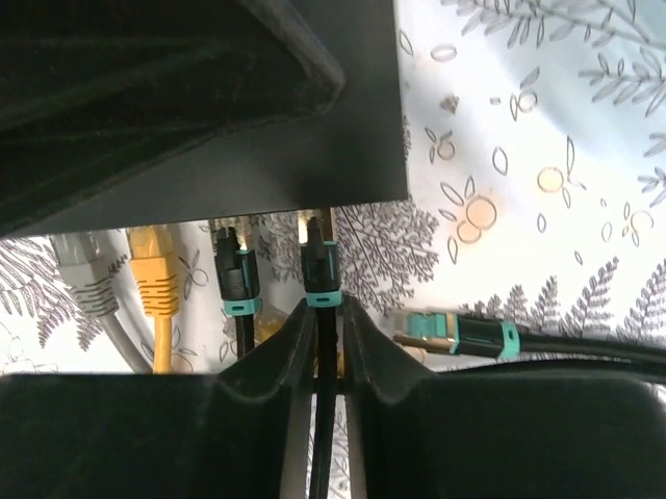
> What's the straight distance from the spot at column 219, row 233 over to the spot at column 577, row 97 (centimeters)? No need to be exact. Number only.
12
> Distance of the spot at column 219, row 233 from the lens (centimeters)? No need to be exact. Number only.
14
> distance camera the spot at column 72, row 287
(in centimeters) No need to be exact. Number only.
15
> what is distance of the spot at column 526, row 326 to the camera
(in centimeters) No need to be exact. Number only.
15
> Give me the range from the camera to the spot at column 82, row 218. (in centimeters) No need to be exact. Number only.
12
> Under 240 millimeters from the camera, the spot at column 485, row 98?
Yep
